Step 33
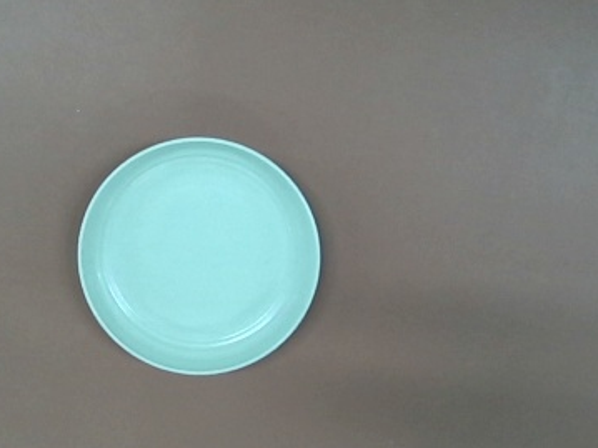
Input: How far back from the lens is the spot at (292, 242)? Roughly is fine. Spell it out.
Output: fifty-four centimetres
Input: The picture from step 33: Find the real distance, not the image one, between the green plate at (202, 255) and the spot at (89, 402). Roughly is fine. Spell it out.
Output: seventeen centimetres
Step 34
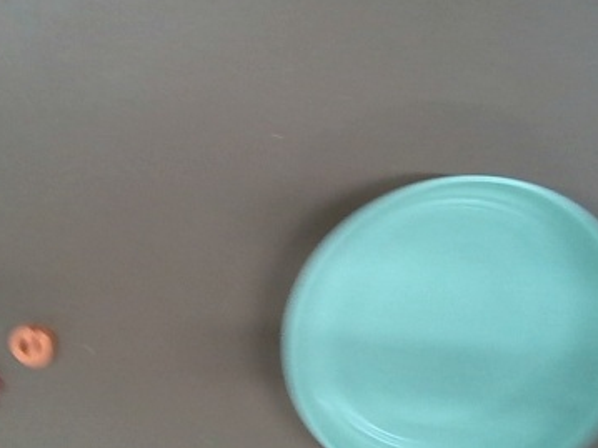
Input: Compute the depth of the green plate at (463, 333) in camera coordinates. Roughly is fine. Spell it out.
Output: forty centimetres
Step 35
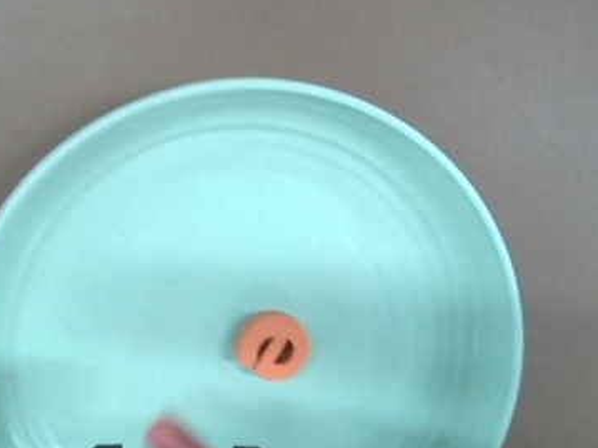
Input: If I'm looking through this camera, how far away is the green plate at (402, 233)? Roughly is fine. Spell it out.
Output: twenty-four centimetres
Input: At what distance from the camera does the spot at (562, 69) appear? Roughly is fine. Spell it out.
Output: twenty-six centimetres
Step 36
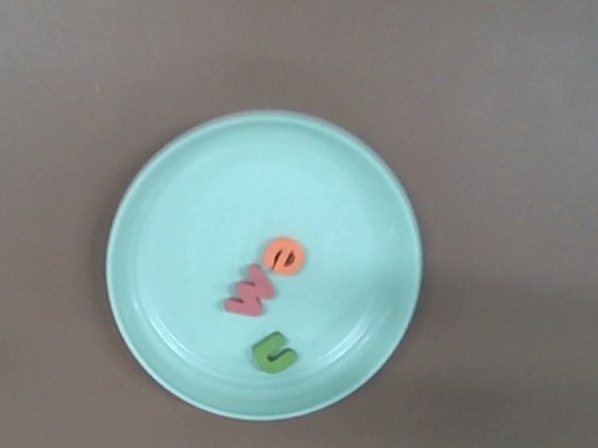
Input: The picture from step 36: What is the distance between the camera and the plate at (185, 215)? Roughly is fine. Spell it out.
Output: forty-one centimetres
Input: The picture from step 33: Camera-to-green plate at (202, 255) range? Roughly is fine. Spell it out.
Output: fifty-four centimetres
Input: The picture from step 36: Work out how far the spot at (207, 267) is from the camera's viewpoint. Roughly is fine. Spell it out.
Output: forty-two centimetres
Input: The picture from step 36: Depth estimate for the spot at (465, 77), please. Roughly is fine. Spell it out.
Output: forty-three centimetres
